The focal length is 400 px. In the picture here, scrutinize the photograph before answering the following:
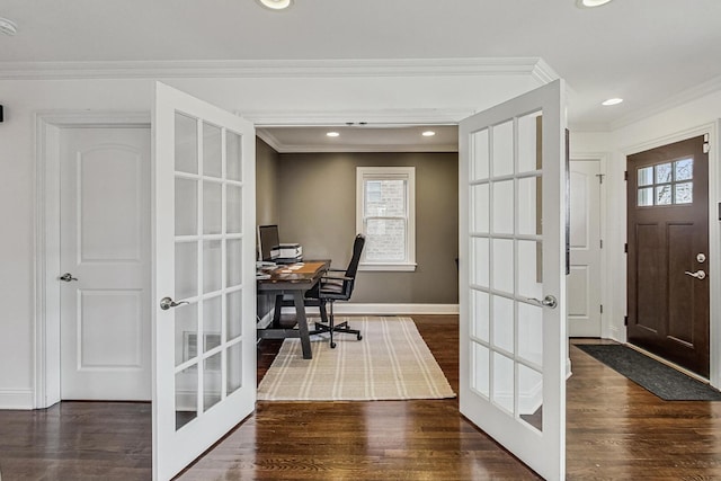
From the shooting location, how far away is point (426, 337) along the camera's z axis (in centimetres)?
441

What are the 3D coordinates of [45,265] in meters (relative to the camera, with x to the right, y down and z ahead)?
(-2.07, 0.16, 2.64)

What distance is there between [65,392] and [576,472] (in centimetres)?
319

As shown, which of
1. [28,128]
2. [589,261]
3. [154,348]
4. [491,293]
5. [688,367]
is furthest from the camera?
[589,261]

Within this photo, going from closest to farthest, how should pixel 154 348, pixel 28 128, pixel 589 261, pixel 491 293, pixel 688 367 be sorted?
pixel 154 348, pixel 491 293, pixel 28 128, pixel 688 367, pixel 589 261

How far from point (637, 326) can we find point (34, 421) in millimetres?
5011

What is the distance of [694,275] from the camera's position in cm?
329

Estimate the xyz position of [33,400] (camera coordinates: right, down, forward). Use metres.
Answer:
(-2.15, 1.05, 2.65)

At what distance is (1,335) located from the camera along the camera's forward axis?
266 centimetres

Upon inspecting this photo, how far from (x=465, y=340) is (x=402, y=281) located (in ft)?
10.3

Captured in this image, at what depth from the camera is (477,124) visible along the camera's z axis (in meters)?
2.35

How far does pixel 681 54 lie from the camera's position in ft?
8.32

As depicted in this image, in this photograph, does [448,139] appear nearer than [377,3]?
No

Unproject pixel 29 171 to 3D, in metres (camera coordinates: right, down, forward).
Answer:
(-2.17, -0.45, 2.64)

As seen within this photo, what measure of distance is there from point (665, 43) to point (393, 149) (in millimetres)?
3397

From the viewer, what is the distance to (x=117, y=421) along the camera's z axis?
2.48 meters

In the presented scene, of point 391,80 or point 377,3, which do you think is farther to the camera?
point 391,80

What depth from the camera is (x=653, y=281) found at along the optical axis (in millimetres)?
3748

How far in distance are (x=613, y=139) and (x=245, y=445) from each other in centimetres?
441

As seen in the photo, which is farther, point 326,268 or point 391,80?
point 326,268

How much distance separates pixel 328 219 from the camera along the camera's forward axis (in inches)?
219

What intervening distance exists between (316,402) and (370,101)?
207 centimetres

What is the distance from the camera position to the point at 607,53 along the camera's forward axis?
2492 mm
